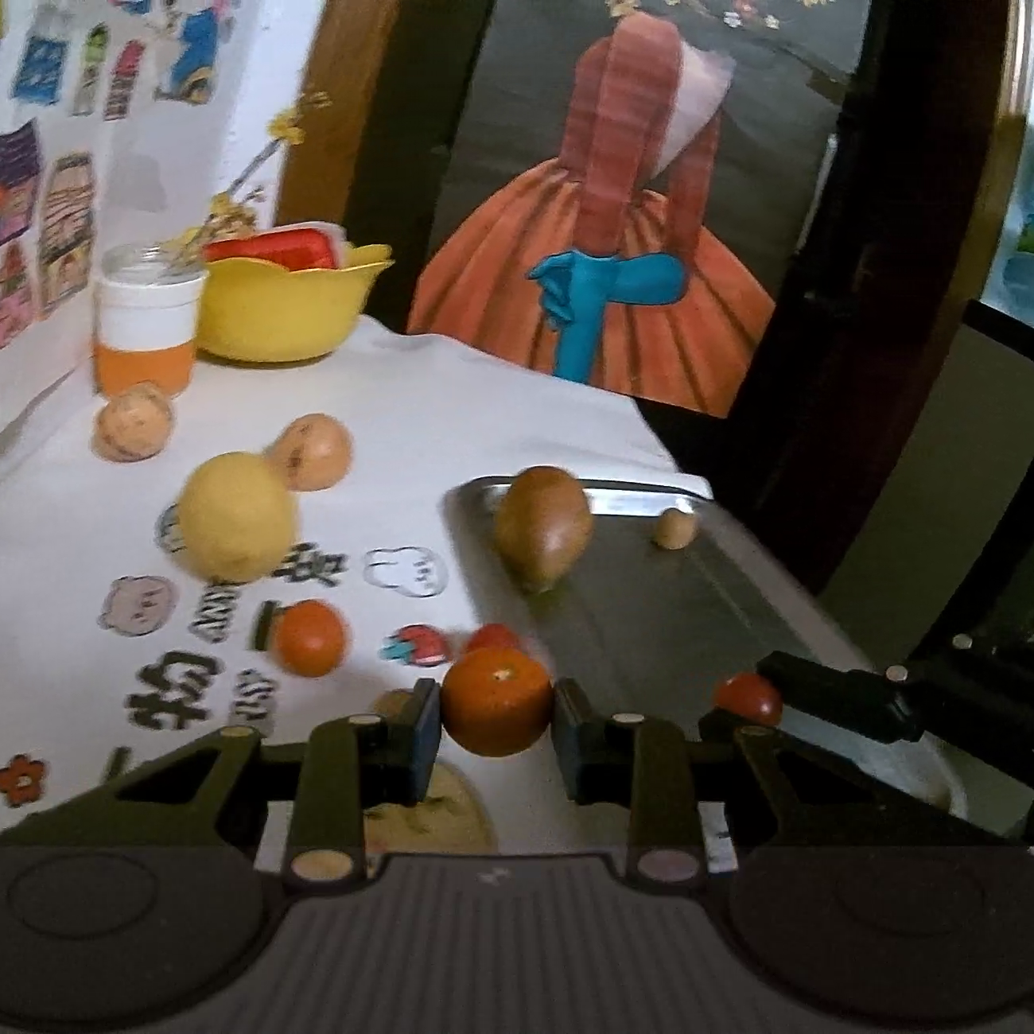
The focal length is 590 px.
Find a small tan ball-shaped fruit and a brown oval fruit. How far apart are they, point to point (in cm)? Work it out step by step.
Small tan ball-shaped fruit: pixel (311, 454), depth ~ 31.6 cm
Brown oval fruit: pixel (545, 522), depth ~ 29.3 cm
Difference across the image ~ 13.3 cm
Depth difference = 31.6 - 29.3 = 2.3 cm
Total distance = sqrt(difference across the image**2 + depth difference**2) = sqrt(13.3**2 + 2.3**2) = 13.5 cm
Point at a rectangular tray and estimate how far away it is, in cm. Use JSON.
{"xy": [647, 626], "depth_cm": 30.1}
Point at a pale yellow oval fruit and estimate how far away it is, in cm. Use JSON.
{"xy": [235, 511], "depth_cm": 22.7}
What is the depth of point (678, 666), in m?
0.281
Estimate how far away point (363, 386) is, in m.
0.477
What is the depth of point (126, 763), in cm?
16.4
